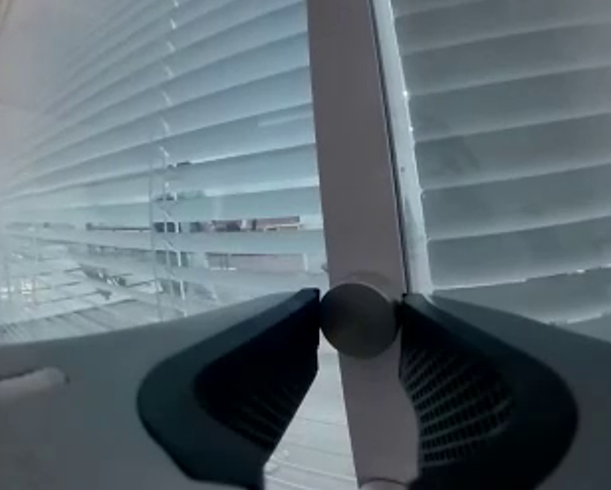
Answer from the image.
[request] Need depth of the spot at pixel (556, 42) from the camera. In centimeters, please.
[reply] Its depth is about 9 centimeters.
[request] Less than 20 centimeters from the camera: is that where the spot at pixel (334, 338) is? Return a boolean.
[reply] true
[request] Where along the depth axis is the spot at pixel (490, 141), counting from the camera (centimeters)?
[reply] 11 centimeters.
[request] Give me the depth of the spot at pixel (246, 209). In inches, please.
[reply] 8 inches or so.
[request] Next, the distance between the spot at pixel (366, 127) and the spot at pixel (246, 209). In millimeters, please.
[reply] Approximately 109 millimeters.
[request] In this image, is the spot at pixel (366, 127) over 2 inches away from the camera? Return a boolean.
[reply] true
